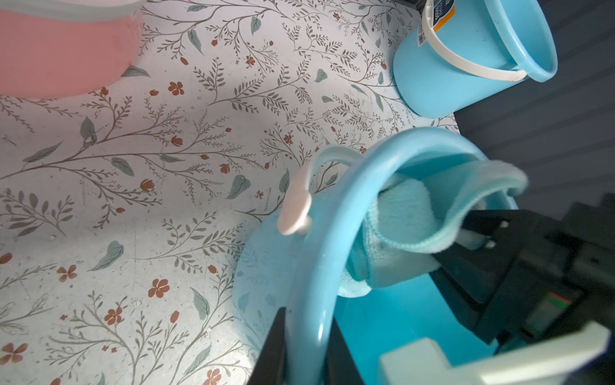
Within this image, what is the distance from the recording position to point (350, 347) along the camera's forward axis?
19.8cm

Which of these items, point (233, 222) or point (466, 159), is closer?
point (466, 159)

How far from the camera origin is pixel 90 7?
12.5 cm

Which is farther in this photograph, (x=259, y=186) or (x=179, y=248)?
(x=259, y=186)

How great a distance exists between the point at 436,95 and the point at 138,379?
0.54 metres

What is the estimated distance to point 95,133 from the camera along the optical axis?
0.678 feet

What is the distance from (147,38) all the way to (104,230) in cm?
20.0

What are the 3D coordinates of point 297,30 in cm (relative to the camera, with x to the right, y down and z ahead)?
(-1.6, -24.4, 35.9)

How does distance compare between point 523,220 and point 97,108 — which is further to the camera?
point 97,108

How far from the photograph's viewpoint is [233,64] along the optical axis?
29.2 centimetres

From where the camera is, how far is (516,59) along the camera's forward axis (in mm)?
303

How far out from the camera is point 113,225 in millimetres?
199

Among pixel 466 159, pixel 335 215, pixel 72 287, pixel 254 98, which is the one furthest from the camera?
pixel 254 98

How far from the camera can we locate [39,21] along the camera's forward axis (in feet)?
0.42

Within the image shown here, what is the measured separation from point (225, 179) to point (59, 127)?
148mm

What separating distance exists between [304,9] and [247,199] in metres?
0.33

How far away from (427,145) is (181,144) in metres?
0.24

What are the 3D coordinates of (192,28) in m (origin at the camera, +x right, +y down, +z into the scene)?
(-0.143, -0.191, 0.274)

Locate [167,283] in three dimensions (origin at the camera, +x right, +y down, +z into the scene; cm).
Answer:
(-13.3, 8.1, 21.0)

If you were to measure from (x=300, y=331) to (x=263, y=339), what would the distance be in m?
0.16

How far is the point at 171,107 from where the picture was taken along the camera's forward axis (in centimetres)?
24.4

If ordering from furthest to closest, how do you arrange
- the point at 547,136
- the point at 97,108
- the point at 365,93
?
the point at 547,136
the point at 365,93
the point at 97,108

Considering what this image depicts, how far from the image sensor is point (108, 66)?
199 millimetres
